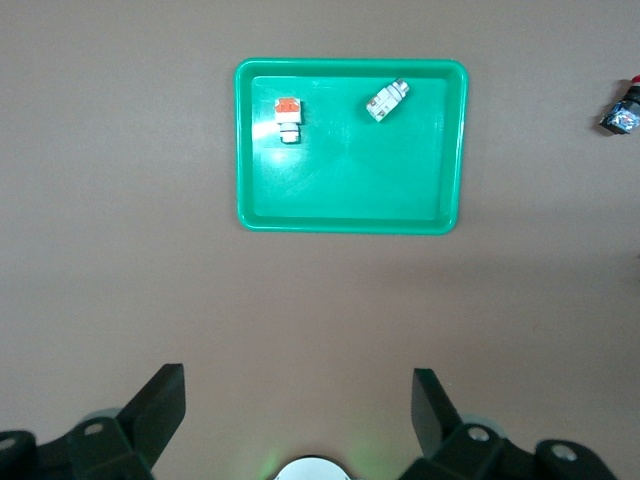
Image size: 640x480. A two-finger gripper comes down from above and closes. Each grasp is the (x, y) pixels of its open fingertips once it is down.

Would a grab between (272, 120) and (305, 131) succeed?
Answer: Yes

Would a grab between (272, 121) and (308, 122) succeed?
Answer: Yes

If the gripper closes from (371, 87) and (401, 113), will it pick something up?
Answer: Yes

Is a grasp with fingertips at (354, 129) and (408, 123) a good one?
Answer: No

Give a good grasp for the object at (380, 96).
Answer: [[374, 88], [398, 113]]

